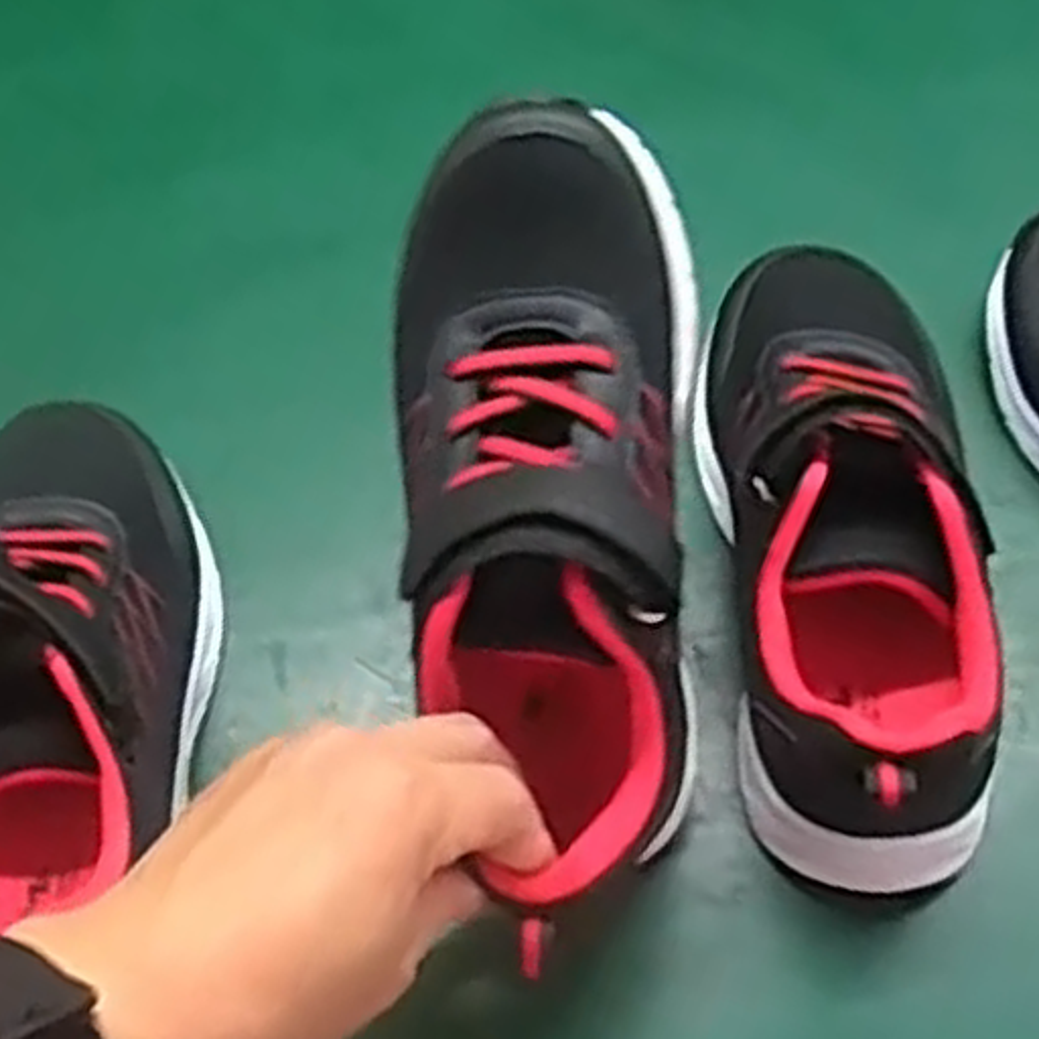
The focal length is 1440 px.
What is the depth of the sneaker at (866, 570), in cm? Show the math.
Edge pixels: (807, 244), (895, 895)
Physical size parallel to the image plane ~ 20.7 cm
Size in the image = sqrt((895 - 807)**2 + (895 - 244)**2) = 657 px
Distance = focal length * physical size / size in the image = 1440 * 20.7 / 657 = 45.4 cm
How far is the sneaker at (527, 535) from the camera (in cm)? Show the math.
Edge pixels: (533, 98), (533, 977)
Physical size parallel to the image plane ~ 23.7 cm
Size in the image = 977 - 98 = 879 px
Distance = focal length * physical size / size in the image = 1440 * 23.7 / 879 = 38.8 cm
